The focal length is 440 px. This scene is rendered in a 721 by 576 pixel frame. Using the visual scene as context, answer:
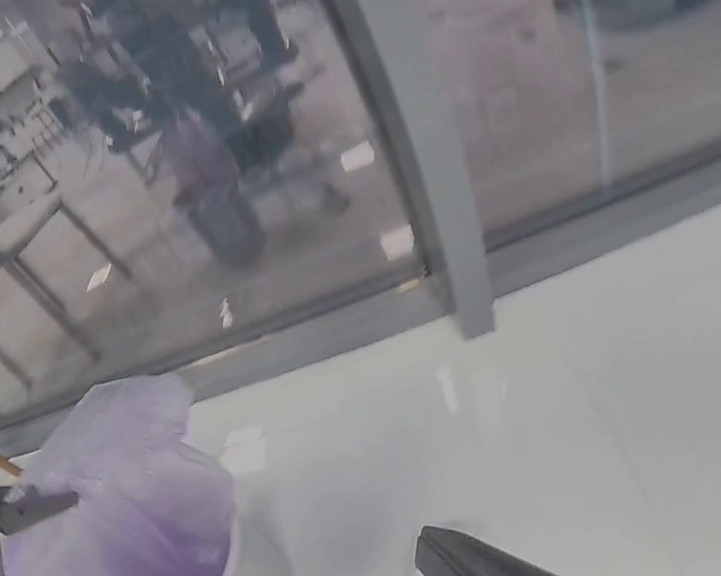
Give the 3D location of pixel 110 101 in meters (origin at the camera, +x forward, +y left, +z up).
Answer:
(0.634, 0.398, 0.328)

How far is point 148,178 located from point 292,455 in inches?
22.57

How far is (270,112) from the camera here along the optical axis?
28.31 inches

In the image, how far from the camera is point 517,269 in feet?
2.786

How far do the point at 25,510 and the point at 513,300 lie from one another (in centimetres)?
83.3

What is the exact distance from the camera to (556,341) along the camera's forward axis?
2.472 ft

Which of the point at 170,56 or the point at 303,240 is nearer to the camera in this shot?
the point at 170,56

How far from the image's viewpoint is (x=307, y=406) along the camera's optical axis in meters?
0.823

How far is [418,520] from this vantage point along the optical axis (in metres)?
0.622

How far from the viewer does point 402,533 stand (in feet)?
2.004

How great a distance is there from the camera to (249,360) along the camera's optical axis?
3.025ft

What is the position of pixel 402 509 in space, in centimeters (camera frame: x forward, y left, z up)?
(63.8, -7.7, -32.8)

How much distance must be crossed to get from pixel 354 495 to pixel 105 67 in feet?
2.646

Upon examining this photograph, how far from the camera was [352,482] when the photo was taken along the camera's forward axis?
69.1 centimetres

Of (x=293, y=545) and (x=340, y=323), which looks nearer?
(x=293, y=545)

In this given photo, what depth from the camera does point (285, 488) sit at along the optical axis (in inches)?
27.86

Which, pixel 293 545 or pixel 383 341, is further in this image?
pixel 383 341

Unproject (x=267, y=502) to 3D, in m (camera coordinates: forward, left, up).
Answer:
(0.691, 0.142, -0.365)

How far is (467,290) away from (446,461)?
28.2 cm

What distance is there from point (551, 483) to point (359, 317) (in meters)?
0.471

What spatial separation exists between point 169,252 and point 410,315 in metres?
0.509
